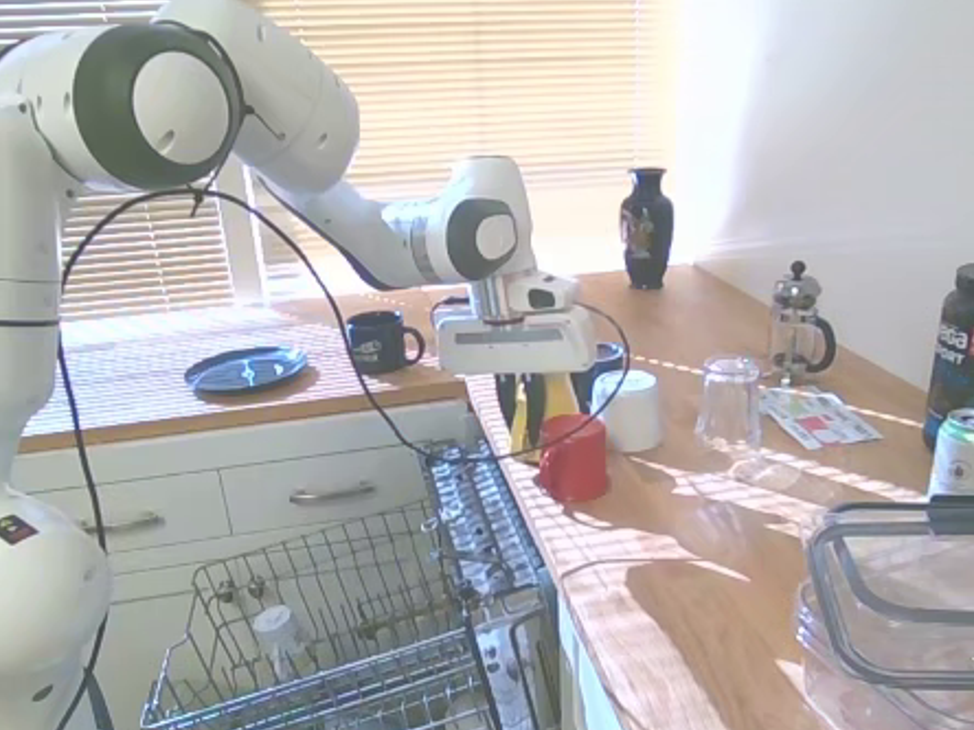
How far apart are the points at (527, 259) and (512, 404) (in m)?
0.184
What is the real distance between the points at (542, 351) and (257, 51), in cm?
47.6
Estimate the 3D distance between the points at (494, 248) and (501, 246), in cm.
1.1
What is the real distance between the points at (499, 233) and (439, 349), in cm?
20.8
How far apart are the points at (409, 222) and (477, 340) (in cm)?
19.3
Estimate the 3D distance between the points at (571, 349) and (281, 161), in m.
0.411
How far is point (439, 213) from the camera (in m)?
0.876
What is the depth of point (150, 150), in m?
0.537
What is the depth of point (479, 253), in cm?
88.3
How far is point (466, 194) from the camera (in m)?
0.897
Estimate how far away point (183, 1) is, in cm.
62.1
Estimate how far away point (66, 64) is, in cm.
53.4
